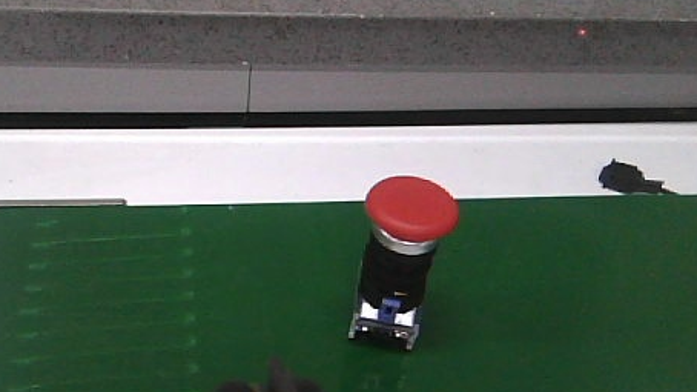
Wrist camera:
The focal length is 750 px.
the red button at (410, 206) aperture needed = 38 mm
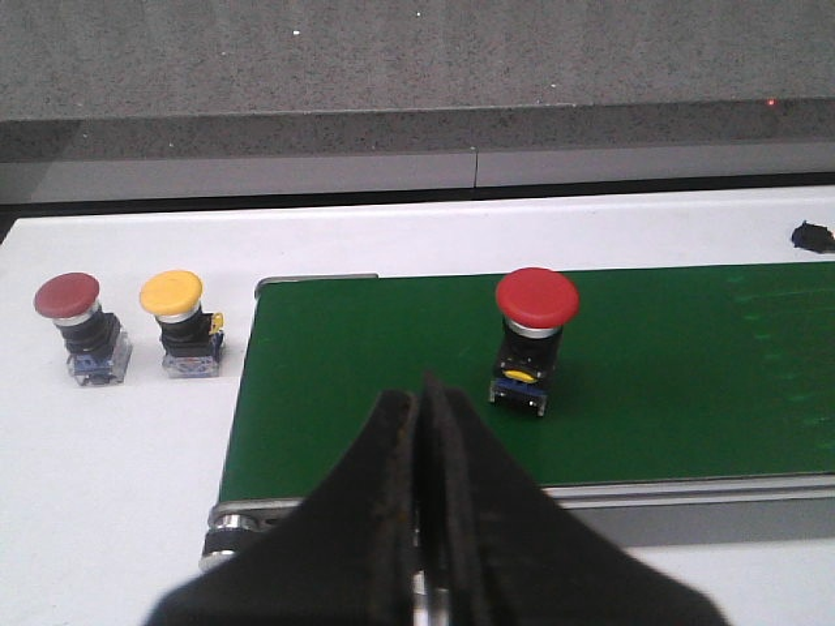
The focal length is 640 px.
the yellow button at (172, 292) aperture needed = 36 mm
